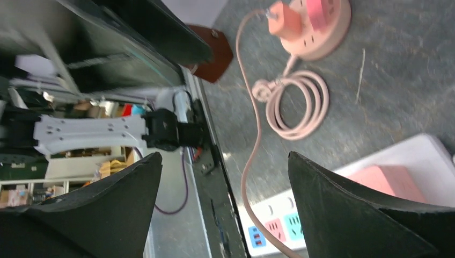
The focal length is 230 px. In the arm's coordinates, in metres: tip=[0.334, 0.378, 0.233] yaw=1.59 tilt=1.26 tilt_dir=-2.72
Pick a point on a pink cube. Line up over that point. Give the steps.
Pink cube: at (386, 178)
Going straight down, the gripper lands at: (353, 163)
Gap right in the image ~ 0.049 m
Gap up in the image ~ -0.015 m
Image right, in the arm's axes = (cos(yaw), sin(yaw)) = (cos(1.59), sin(1.59)) = (-0.019, 1.000)
Image up, in the arm's axes = (-sin(yaw), cos(yaw)) = (-1.000, -0.019)
Move = gap right * image right + gap up * image up = 0.049 * (-0.019, 1.000) + (-0.015) * (-1.000, -0.019) = (0.014, 0.049) m
Goal = tip + move = (0.334, 0.378) + (0.014, 0.049) = (0.348, 0.427) m
Length of the move = sqrt(0.014**2 + 0.049**2) = 0.051 m
Lined up already (within 0.02 m)? 0.051 >= 0.02, so no
